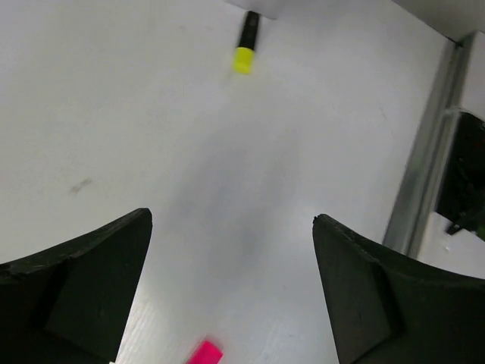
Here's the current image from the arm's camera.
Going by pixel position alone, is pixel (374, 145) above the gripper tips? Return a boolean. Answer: true
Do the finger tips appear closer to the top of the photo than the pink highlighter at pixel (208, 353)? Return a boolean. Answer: true
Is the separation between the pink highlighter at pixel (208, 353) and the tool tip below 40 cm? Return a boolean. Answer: true
